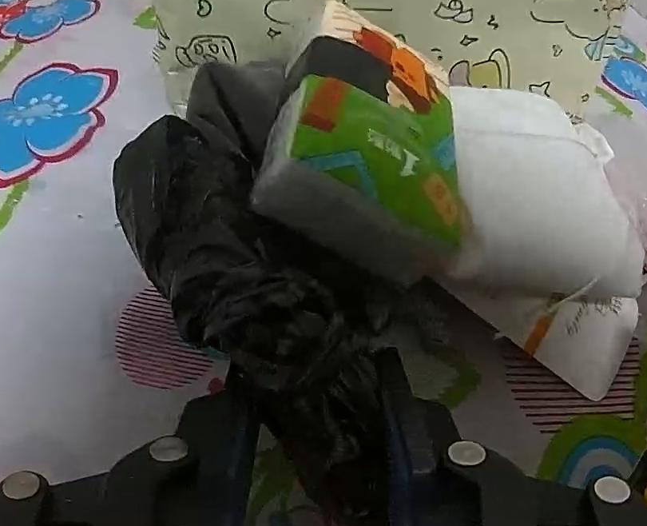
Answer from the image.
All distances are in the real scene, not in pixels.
The spot at pixel column 363, row 170 is how far from the spot at pixel column 614, row 21?

6 inches

Work out how far the spot at pixel column 11, row 98 is from the black bag at column 244, row 264.

8 inches

Estimate how far from the lens the black bag at column 244, row 264 is.

4 inches

Assess if the spot at pixel column 575, row 432 is at a larger distance from the camera than the spot at pixel column 300, row 335.

yes

The spot at pixel column 300, row 335 and the spot at pixel column 128, row 509: distance?

2 inches

Along the viewing direction, how far away is the spot at pixel column 613, row 283?

5 inches

How far away from the viewer does the spot at pixel column 11, row 98 sit?

8 inches

